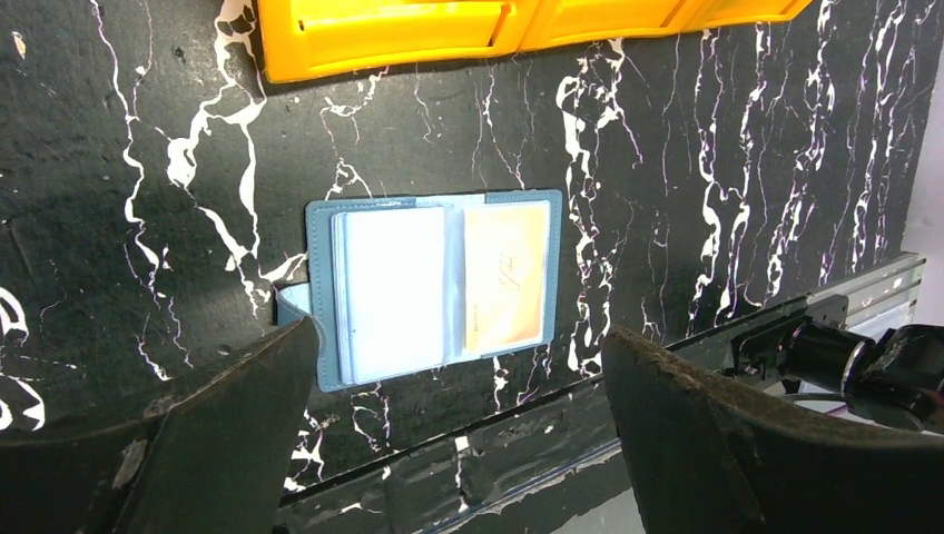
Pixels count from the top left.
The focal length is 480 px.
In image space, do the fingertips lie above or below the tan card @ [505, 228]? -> below
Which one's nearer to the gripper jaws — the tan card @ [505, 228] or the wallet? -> the wallet
